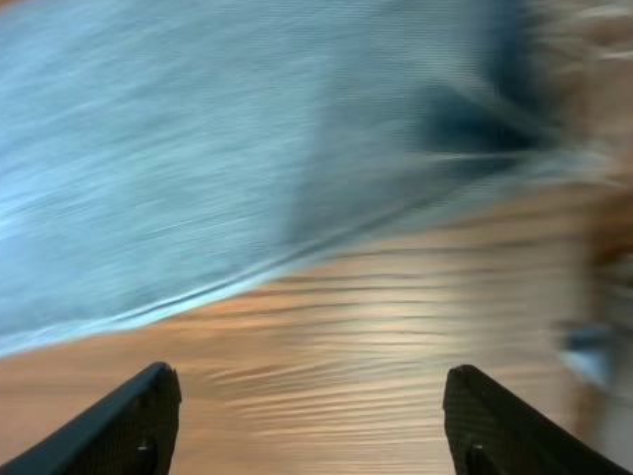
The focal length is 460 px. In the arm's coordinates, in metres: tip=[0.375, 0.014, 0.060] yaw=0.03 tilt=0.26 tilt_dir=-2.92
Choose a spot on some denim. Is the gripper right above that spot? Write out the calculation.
Denim: pixel (169, 130)
Where the gripper would land: (360, 237)
Offset right in the picture ~ -0.067 m
Offset up in the picture ~ 0.031 m
Picture right, in the arm's axes = (cos(yaw), sin(yaw)) = (cos(0.03), sin(0.03)) = (1.000, 0.030)
Picture up, in the arm's axes = (-sin(yaw), cos(yaw)) = (-0.030, 1.000)
Move = offset right * picture right + offset up * picture up = -0.067 * (1.000, 0.030) + 0.031 * (-0.030, 1.000) = (-0.068, 0.029) m
Goal = tip + move = (0.375, 0.014) + (-0.068, 0.029) = (0.307, 0.043) m
Distance to move = sqrt((-0.068)**2 + 0.029**2) = 0.074 m
Lined up (within 0.02 m)? 0.074 >= 0.02, so no
